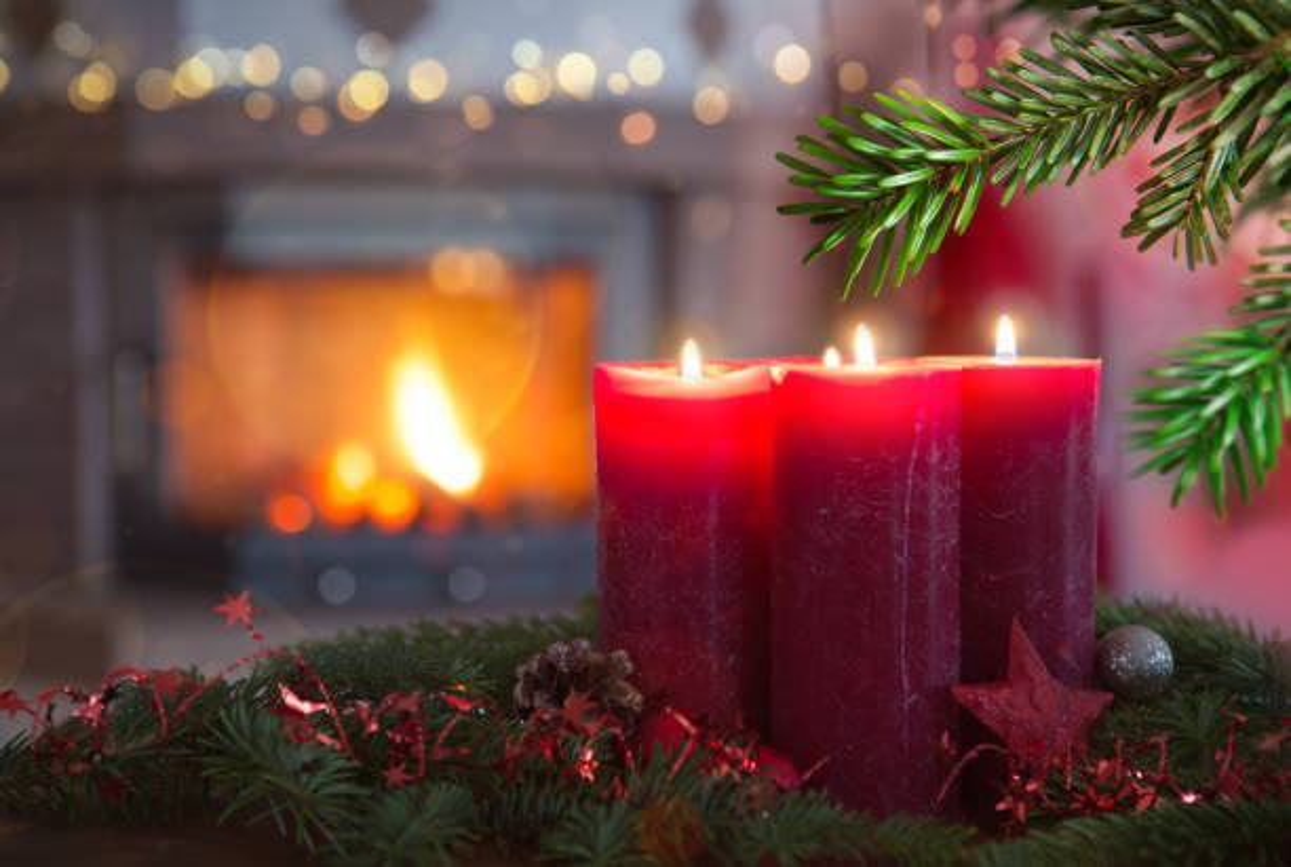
<question>What's the range from the camera to the spot at pixel column 967, row 328?</question>
<answer>Somewhere near 195.2 cm.</answer>
<question>Please verify whether the lens is less than 600 cm from the blurred fireplace.</question>
<answer>Yes.</answer>
<question>Estimate the distance from the camera to the red star ornament at column 1034, row 707.</question>
<answer>60.2 cm.</answer>
<question>Which is the closer of the two, the red candle at column 865, row 579 or the spot at pixel column 24, row 146?</question>
<answer>The red candle at column 865, row 579 is closer to the camera.</answer>
<question>So how far away from us is the pine cone in this picture?</question>
<answer>Estimated at 61.0 cm.</answer>
<question>Between the blurred fireplace at column 376, row 395 and the pine cone at column 579, row 678, what's the distance?</question>
<answer>approx 191.7 cm</answer>
<question>Please determine how far apart the red star ornament at column 1034, row 707 and the red candle at column 865, row 579 are.</question>
<answer>About 7.7 cm apart.</answer>
